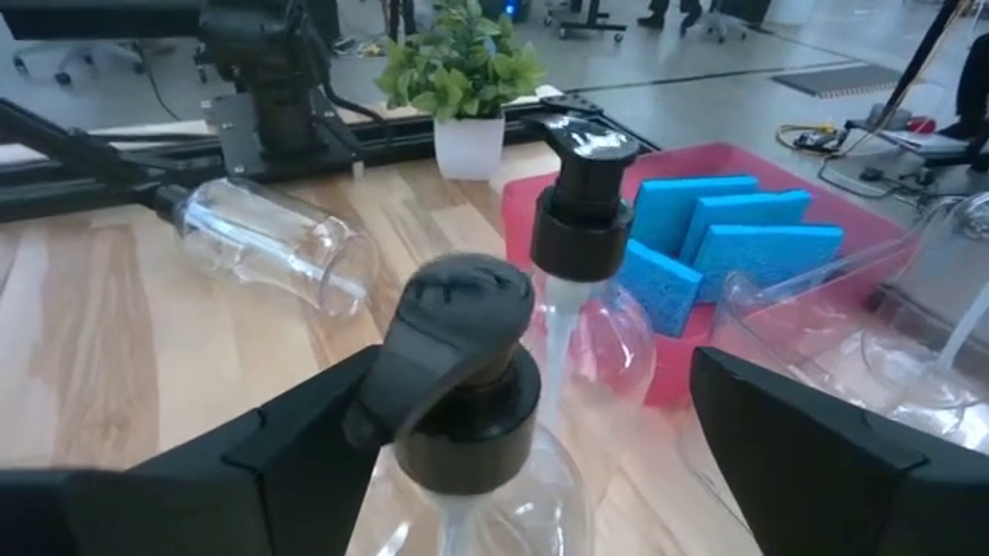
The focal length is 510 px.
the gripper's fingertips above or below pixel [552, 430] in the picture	Above.
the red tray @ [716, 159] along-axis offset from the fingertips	38.4cm.
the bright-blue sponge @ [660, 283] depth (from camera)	32.3cm.
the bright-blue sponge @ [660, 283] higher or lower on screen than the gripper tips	Higher.
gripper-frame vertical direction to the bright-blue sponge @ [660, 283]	Down.
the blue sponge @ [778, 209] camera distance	39.8cm.
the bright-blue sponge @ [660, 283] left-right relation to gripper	Right.
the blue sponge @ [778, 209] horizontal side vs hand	Right.
